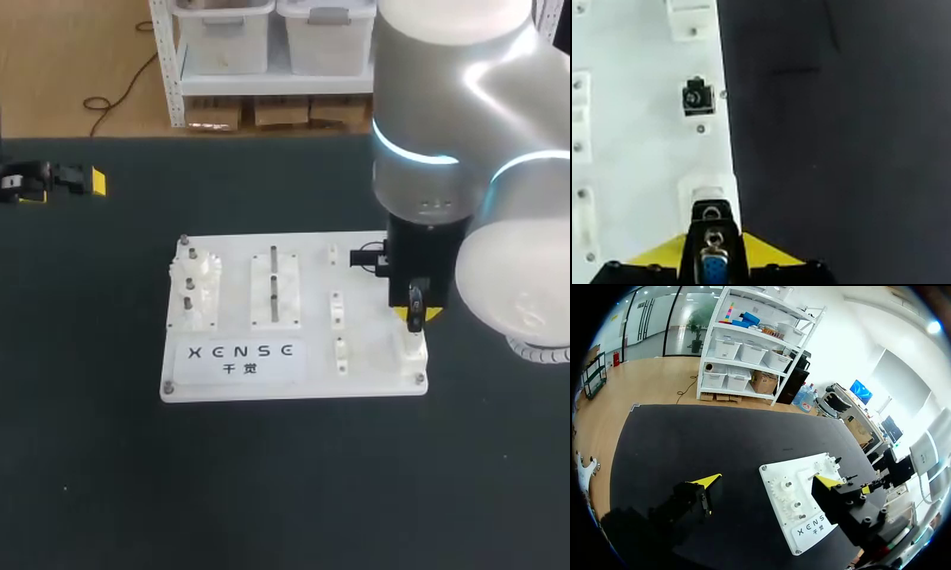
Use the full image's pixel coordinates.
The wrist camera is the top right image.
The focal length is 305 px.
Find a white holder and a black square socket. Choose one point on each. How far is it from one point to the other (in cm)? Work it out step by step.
White holder: pixel (693, 19), depth ≈ 17.7 cm
Black square socket: pixel (697, 96), depth ≈ 16.4 cm
Gap across the image ≈ 5.0 cm
Depth gap = 17.7 - 16.4 = 1.3 cm
Total distance = √(gap across the image² + depth gap²) = √(5.0² + 1.3²) = 5.2 cm
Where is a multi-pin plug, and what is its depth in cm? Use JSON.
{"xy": [711, 281], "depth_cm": 9.2}
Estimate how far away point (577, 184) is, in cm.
17.3
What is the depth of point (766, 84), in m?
0.199
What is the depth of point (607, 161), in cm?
17.7
